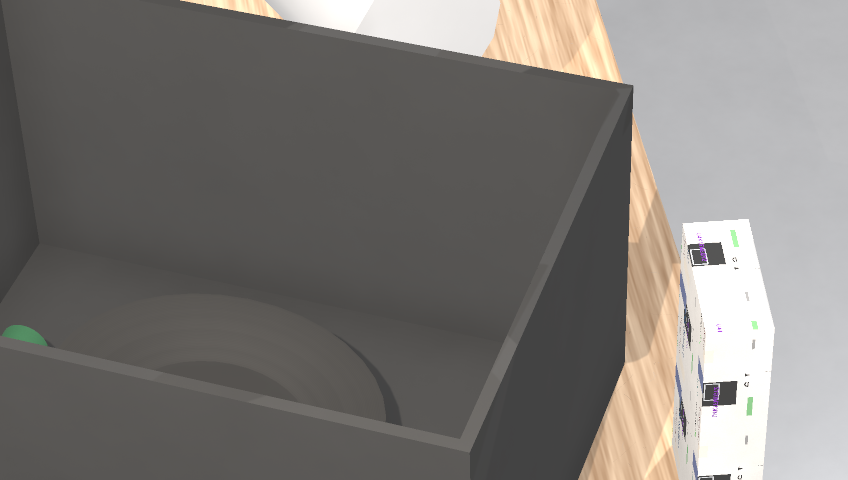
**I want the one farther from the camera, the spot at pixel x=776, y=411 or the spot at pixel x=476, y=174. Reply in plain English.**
Comparing the spot at pixel x=776, y=411 with the spot at pixel x=476, y=174, the object at greater depth is the spot at pixel x=776, y=411.

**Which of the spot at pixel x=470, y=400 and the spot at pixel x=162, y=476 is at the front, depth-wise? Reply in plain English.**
From the camera's viewpoint, the closer of the spot at pixel x=470, y=400 and the spot at pixel x=162, y=476 is the spot at pixel x=162, y=476.

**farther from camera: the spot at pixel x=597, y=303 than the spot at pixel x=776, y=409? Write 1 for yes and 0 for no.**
0

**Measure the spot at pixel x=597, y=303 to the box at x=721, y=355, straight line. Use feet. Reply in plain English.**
The actual distance between the spot at pixel x=597, y=303 and the box at x=721, y=355 is close to 0.4 ft.

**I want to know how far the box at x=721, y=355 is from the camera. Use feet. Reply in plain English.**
The estimated depth of the box at x=721, y=355 from the camera is 4.9 ft.

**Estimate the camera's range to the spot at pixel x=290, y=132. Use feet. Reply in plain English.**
The z-distance from the camera to the spot at pixel x=290, y=132 is 5.5 ft.

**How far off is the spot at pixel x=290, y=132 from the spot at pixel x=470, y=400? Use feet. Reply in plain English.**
From the spot at pixel x=470, y=400 to the spot at pixel x=290, y=132 it is 0.6 ft.

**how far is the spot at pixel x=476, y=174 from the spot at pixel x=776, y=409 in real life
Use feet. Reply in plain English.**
The spot at pixel x=776, y=409 and the spot at pixel x=476, y=174 sit about 3.1 ft from each other.

